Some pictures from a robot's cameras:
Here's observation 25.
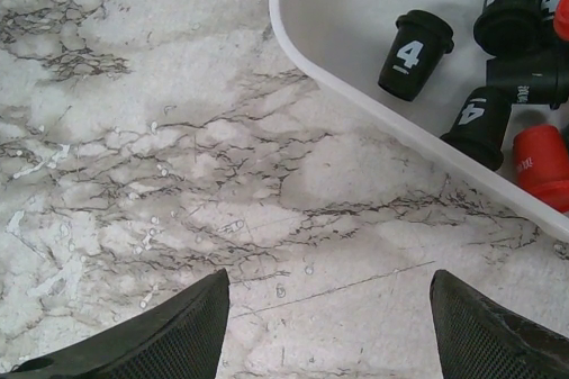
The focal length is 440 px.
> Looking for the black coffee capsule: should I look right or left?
Right.
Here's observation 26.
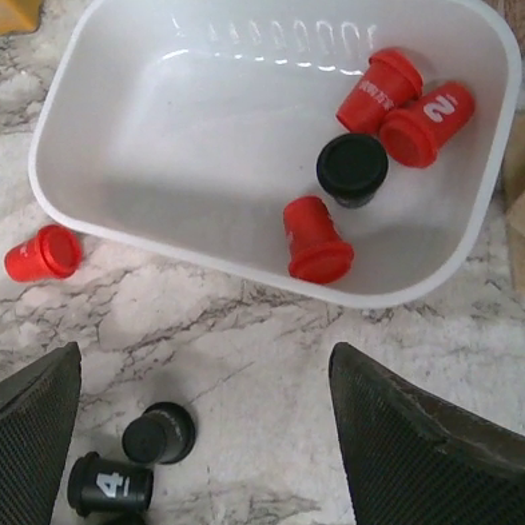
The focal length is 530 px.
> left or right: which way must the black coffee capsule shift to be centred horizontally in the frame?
Right.
